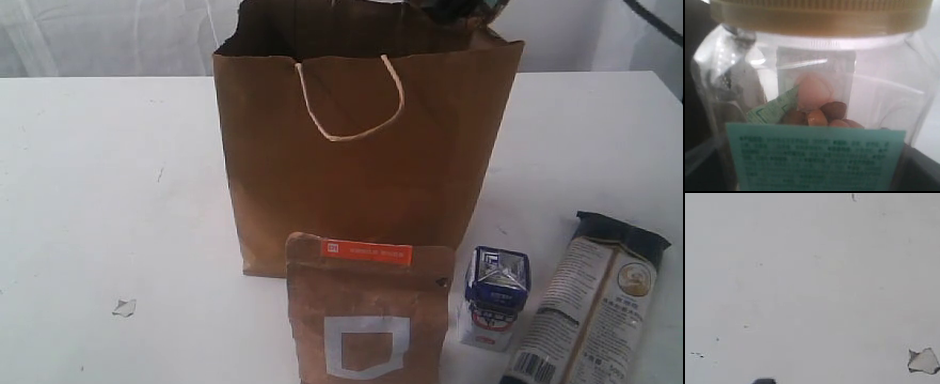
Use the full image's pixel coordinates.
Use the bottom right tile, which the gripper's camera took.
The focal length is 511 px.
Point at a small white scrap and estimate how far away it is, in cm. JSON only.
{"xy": [923, 359], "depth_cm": 34.1}
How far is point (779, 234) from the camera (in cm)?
45.2
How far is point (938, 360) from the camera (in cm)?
34.1
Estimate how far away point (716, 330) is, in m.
0.356
